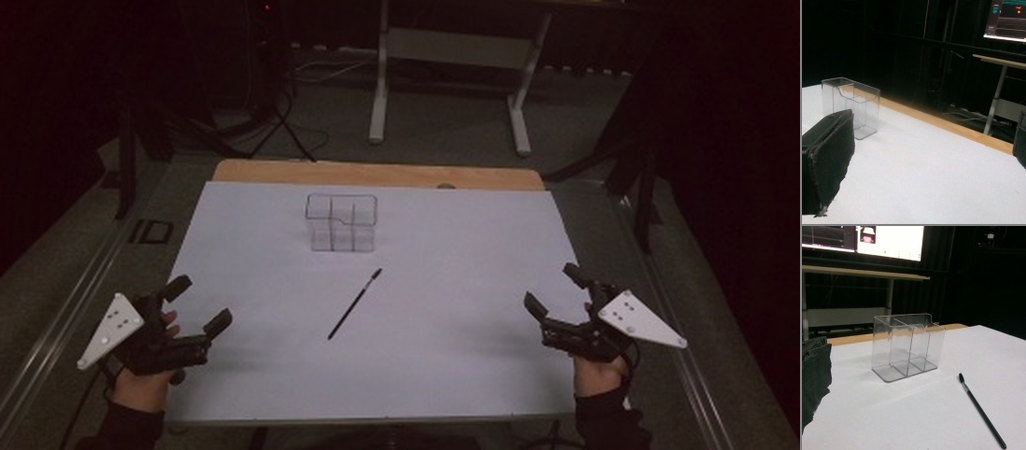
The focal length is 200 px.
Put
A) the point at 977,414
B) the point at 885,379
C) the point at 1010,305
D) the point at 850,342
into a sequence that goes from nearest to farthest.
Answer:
the point at 977,414
the point at 885,379
the point at 850,342
the point at 1010,305

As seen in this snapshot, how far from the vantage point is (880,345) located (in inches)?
13.46

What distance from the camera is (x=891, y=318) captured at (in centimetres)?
37.1

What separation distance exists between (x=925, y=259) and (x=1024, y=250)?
54.10 inches

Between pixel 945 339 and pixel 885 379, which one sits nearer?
pixel 885 379

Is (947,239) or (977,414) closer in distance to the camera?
(977,414)

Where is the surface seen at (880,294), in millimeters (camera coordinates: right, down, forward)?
(-368, -481, 2241)

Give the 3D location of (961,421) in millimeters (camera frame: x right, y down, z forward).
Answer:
(65, 115, 280)

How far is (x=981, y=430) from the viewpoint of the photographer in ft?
0.885

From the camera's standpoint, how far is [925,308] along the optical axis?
2.800 m

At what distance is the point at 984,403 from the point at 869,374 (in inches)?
7.86

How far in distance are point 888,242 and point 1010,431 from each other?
174.3 centimetres

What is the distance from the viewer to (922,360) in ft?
1.249

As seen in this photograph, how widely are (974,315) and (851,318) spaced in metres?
1.066

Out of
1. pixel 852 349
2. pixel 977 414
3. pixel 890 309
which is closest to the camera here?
pixel 977 414

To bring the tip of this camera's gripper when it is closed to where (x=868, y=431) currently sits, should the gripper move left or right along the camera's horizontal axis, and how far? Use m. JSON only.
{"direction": "left", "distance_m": 0.062}

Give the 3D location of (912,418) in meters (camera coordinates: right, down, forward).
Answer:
(-0.002, 0.109, 0.272)

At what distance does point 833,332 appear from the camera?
219.3 cm

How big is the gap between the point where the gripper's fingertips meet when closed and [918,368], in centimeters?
27.2

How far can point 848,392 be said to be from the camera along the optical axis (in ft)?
1.004

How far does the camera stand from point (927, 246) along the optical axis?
239.1 centimetres

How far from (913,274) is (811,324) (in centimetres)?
94.0

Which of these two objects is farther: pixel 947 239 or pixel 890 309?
pixel 947 239

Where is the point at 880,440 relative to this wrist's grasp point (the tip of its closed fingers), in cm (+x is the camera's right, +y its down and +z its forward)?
(-4.6, 11.0, 11.8)

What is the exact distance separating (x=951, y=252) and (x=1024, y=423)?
1607 millimetres

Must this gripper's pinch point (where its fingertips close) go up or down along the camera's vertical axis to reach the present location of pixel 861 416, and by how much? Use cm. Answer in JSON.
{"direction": "down", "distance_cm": 9.5}

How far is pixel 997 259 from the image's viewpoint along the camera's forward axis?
1432 millimetres
